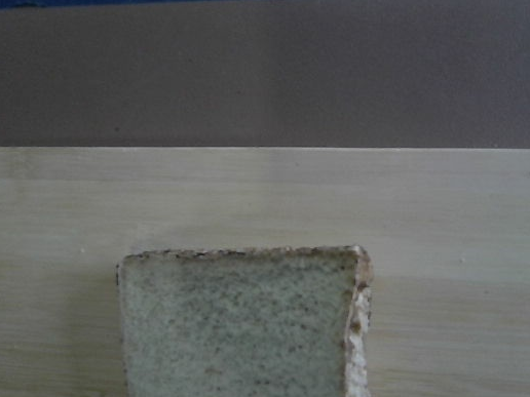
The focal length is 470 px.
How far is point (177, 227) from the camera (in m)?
0.22
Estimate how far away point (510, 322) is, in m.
0.20
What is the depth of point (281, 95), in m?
0.23
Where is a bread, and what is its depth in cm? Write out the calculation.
Pixel: (243, 341)
Edges: (123, 347), (363, 343)
Apparent span = sqrt((363 - 123)^2 + (347 - 343)^2) = 240 px
Actual span ≈ 8.5 cm
Depth = focal length * actual span / apparent span = 470 * 8.5 / 240 = 16.6 cm
